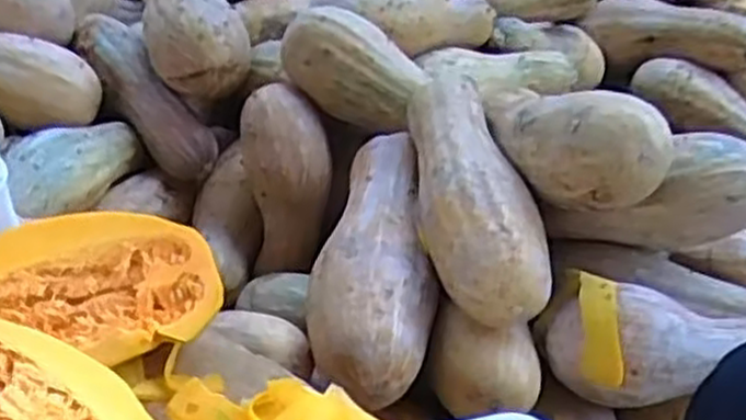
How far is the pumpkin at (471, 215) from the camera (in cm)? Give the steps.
Endpoints: (415, 90), (526, 323)
True size ≈ 28.7 cm
Size in the image = √((526 - 415)² + (323 - 90)²) = 258 px
Focal length ≈ 870 px
Depth = focal length · true size / size in the image = 870 · 28.7 / 258 = 96.8 cm
